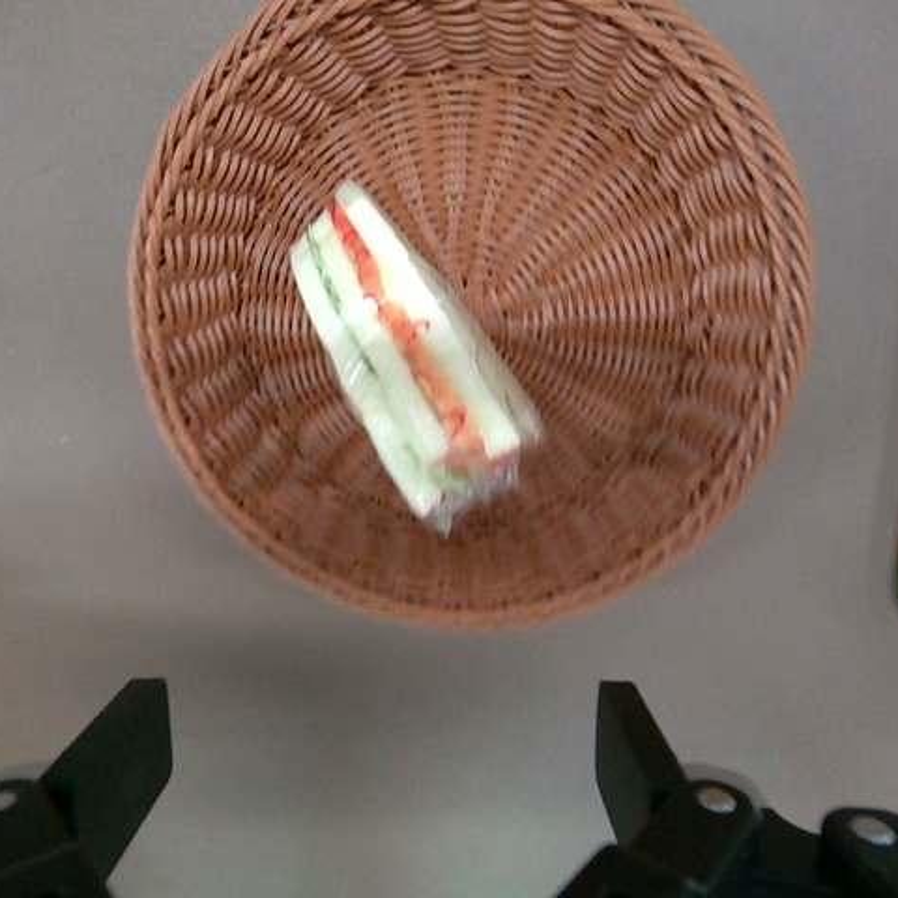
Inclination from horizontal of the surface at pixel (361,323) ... 42°
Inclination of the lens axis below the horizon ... 71°
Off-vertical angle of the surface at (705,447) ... 30°
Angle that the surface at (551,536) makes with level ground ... 52°
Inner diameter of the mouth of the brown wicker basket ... 27.6cm
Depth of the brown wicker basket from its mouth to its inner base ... 4.3cm
